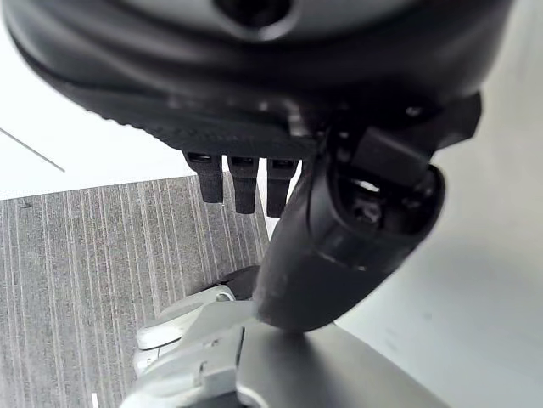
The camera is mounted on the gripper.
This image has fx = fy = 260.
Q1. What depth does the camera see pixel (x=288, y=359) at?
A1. 83mm

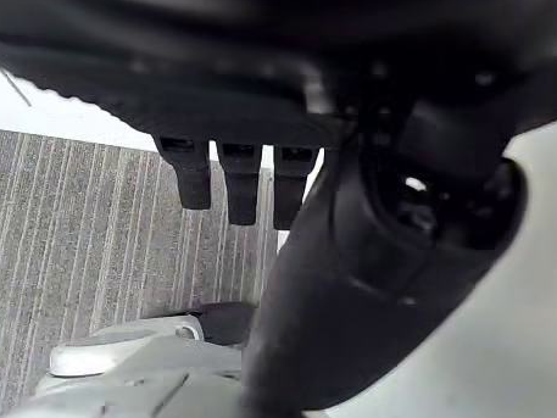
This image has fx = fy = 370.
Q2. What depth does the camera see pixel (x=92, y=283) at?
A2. 603mm

